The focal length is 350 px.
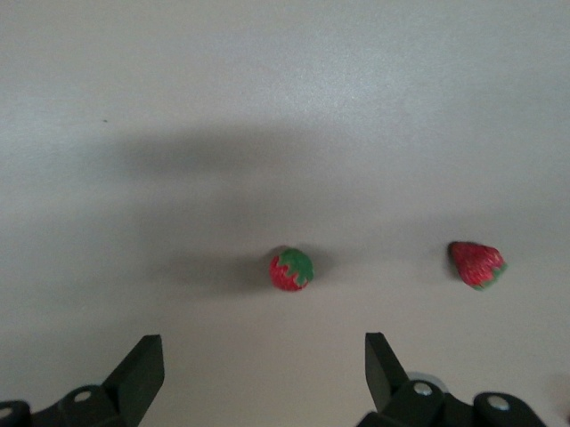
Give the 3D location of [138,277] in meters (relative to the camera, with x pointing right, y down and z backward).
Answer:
(-0.118, 0.050, -0.272)

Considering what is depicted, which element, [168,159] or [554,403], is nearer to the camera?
[168,159]

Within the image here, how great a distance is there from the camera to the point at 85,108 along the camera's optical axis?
237 millimetres

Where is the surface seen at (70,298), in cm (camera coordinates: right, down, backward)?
(-17.5, 6.8, -27.6)

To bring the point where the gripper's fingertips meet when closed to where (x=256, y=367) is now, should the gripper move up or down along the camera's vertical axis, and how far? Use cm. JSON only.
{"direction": "down", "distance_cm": 7.1}

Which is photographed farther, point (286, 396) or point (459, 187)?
point (286, 396)

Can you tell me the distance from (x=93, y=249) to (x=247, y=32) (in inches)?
7.71

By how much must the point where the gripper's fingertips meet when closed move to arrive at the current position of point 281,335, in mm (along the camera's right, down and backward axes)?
(6, 41, -121)

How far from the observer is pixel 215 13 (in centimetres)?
22.1

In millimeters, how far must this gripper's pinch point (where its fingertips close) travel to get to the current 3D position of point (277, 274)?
88

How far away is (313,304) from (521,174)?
18.3 cm

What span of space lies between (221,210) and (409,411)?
0.628ft

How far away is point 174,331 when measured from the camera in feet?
0.93

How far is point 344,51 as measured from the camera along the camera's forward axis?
0.23 metres

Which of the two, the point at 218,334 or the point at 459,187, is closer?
the point at 459,187

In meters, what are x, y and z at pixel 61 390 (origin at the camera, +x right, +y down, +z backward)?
(-0.199, 0.155, -0.301)

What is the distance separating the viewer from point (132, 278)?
10.70 inches

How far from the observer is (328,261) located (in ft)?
0.88

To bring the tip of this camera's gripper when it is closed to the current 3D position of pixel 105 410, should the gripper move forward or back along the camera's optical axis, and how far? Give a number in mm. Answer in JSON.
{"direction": "back", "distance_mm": 67}

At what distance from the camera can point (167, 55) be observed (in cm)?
22.8

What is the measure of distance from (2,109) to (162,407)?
0.883 feet

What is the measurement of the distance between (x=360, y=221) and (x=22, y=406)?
0.698ft

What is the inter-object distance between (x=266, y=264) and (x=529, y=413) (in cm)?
19.5

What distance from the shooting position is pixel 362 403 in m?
0.30

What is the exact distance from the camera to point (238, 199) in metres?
0.25
